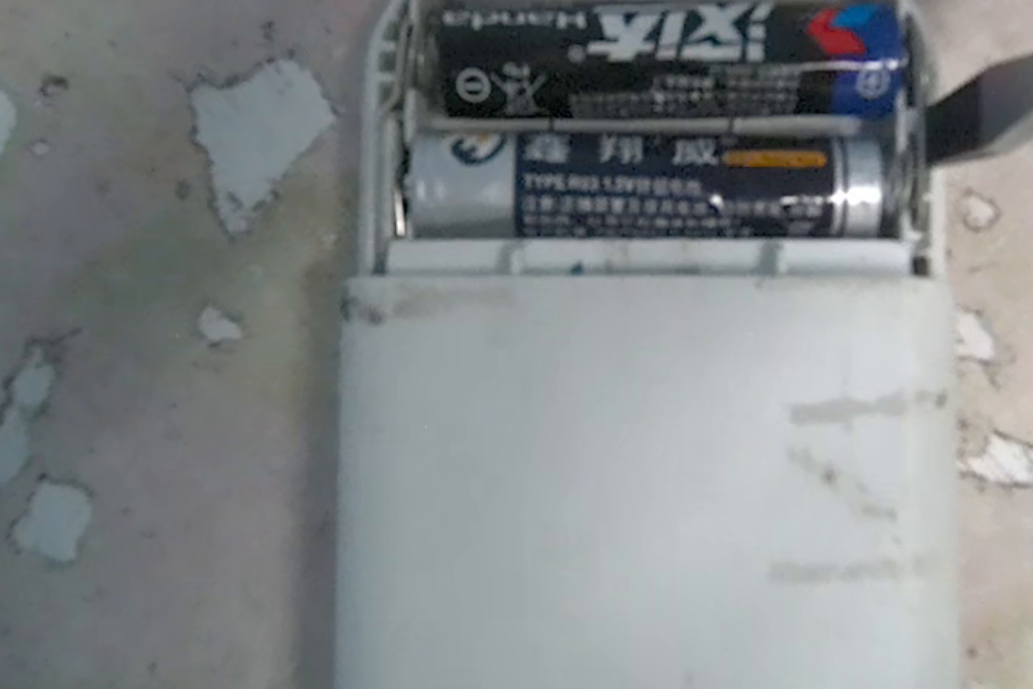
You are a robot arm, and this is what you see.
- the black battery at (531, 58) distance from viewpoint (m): 0.09
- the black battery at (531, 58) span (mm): 44
